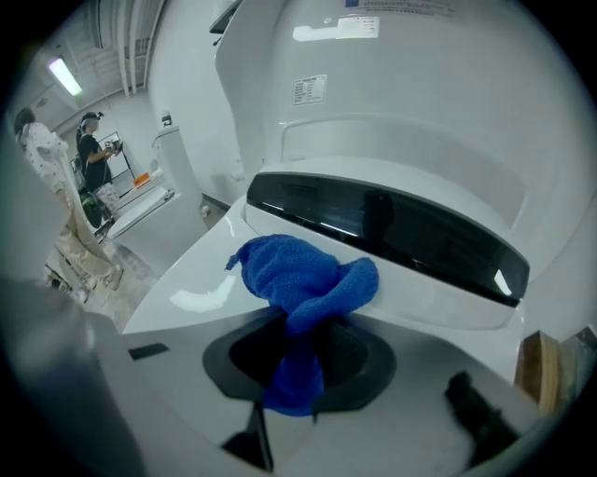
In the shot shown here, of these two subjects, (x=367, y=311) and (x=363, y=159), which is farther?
(x=363, y=159)

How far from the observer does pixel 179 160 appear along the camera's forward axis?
51.5 cm

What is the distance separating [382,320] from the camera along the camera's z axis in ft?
0.28

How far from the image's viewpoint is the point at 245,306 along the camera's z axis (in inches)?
4.58

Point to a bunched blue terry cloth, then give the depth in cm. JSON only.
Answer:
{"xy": [303, 275], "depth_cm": 9.8}

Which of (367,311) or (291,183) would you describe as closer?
(367,311)

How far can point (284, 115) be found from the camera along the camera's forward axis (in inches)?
6.05

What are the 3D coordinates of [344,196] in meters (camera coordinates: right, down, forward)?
(0.033, -0.032, 0.102)

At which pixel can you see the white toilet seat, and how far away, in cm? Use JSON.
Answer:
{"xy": [186, 289], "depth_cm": 12.5}

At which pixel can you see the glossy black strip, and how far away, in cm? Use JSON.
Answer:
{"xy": [393, 233], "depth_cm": 8.3}

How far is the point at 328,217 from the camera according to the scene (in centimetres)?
10.5

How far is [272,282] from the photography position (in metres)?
0.10

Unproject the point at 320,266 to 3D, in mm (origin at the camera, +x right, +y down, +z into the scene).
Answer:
(14, 21, 101)

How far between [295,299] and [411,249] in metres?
0.09

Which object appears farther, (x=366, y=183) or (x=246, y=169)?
(x=246, y=169)

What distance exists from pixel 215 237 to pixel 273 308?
0.12m

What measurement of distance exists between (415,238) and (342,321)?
0.230 ft

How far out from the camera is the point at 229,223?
0.562 ft

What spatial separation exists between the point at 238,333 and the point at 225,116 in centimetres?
85.6

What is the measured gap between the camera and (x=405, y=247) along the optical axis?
7.9 cm
